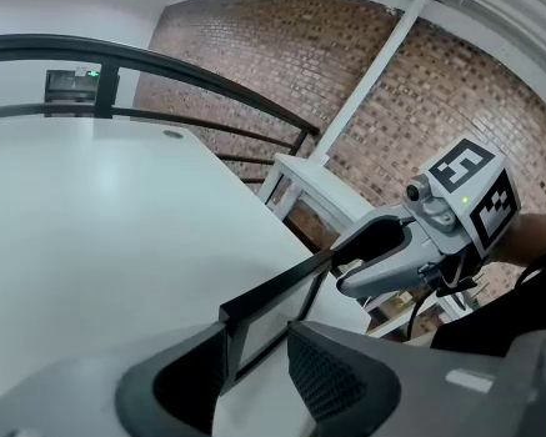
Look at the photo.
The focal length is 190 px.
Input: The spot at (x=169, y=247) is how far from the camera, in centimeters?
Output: 22.6 cm
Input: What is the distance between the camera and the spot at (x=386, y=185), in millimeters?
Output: 1436 mm
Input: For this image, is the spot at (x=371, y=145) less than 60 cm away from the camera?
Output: nope
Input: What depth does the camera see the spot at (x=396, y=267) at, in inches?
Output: 5.4 in
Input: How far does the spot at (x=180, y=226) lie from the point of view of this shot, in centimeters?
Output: 26.5 cm
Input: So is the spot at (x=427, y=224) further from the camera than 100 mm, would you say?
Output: yep
